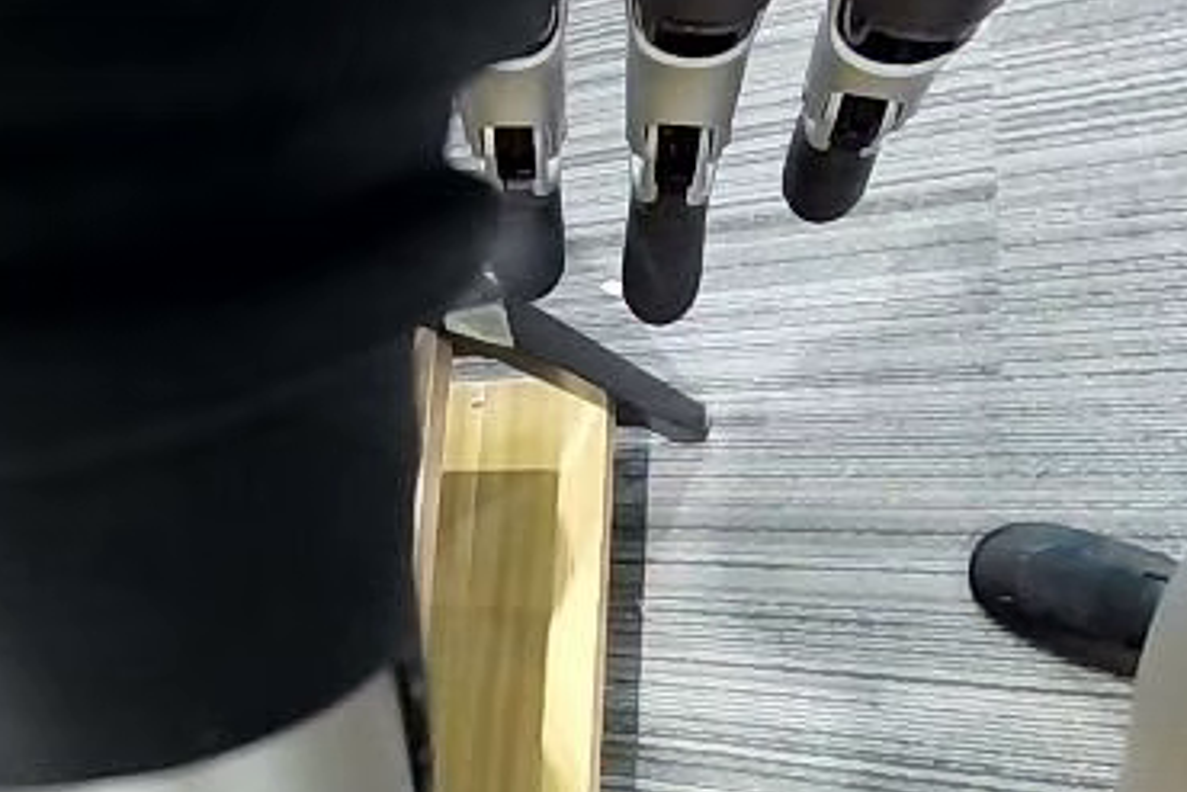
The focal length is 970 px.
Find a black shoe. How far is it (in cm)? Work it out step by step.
Position in the image: (1069, 588)
Endpoints: (1042, 646), (1083, 535)
Size in the image = √((1083 − 1042)² + (646 − 535)²) = 118 px
Actual size ≈ 6.4 cm
Distance from the camera = focal length × actual size ÷ size in the image = 970 × 6.4 ÷ 118 = 52.6 cm
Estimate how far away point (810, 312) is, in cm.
62.3
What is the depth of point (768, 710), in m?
0.578
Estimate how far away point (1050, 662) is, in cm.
52.1
